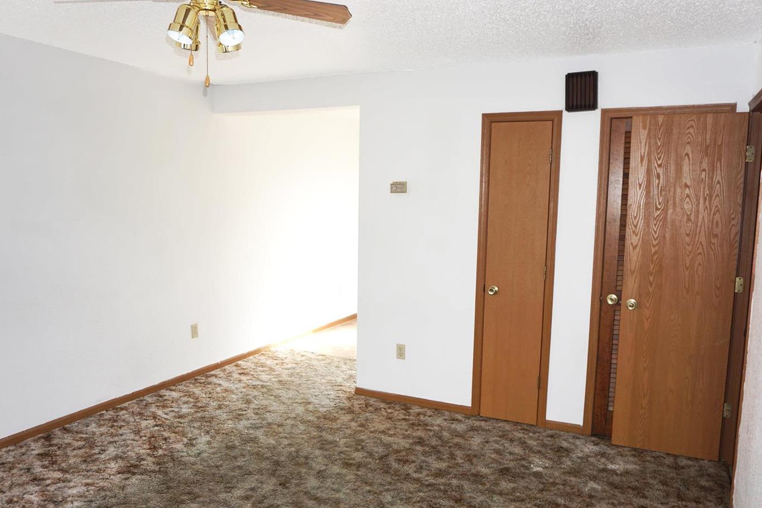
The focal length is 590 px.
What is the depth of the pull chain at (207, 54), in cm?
211.0
